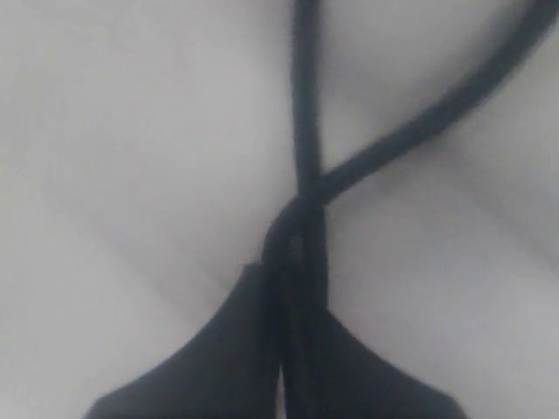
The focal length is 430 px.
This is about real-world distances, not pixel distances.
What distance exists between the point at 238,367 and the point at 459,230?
2.62 inches

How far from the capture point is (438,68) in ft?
0.315

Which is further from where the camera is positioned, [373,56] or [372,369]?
[373,56]

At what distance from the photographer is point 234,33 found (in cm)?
10.2

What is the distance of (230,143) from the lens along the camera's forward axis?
110 millimetres

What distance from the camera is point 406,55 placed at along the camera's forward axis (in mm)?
96

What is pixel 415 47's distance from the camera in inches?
3.73

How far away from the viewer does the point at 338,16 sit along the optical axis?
0.317 feet

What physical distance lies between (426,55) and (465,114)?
1.6 cm

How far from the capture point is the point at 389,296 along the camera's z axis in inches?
4.43

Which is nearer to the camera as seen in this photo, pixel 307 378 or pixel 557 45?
pixel 307 378

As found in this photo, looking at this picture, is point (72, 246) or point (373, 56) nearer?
point (373, 56)

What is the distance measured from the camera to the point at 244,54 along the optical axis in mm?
103

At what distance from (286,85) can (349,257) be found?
4.7 centimetres

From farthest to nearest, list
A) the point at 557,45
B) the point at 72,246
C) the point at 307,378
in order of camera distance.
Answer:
the point at 72,246
the point at 557,45
the point at 307,378

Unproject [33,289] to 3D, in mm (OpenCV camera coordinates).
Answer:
(-79, 32, 140)

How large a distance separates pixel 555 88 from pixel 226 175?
7.8cm

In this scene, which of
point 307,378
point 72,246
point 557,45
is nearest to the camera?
point 307,378

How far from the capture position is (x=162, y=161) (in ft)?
0.382

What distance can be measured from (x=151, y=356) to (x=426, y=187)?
0.097 meters

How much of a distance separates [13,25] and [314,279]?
0.106 m

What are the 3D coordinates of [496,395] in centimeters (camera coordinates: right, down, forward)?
(5.8, 5.4, 11.4)

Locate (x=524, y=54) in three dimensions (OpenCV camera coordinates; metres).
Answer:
(0.053, -0.029, 0.093)
